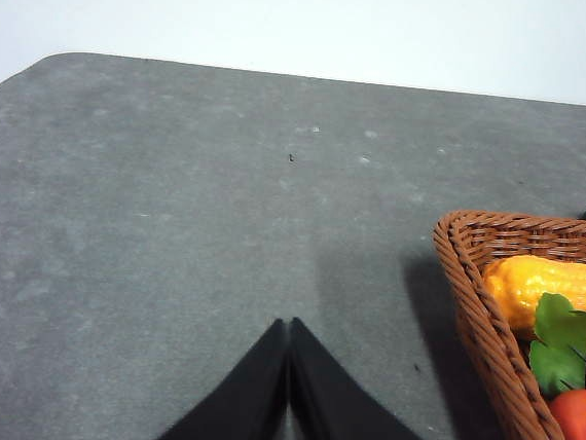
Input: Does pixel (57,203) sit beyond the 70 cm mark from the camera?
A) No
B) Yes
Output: A)
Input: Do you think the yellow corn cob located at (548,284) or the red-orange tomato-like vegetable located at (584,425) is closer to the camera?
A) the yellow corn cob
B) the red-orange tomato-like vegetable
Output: B)
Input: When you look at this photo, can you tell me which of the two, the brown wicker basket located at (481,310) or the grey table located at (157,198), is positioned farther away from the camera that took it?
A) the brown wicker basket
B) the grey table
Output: B)
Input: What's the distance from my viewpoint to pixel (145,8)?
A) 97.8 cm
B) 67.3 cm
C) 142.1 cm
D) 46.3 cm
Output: B)
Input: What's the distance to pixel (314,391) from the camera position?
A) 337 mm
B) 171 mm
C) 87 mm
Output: C)
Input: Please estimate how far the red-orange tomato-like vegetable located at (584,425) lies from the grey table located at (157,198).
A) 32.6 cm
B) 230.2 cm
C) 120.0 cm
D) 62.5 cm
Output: A)
